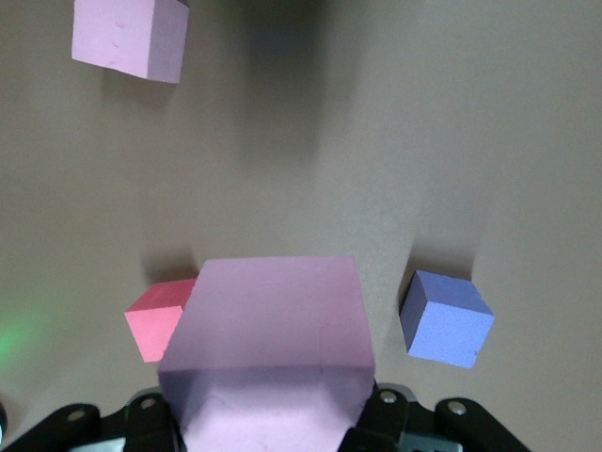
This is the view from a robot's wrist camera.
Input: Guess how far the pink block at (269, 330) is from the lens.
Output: 123 millimeters from the camera.
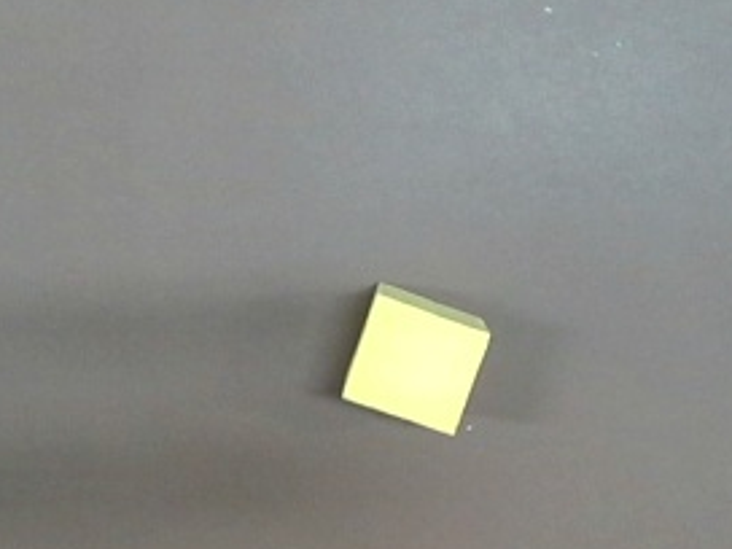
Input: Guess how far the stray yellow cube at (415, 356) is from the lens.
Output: 542 millimeters from the camera.
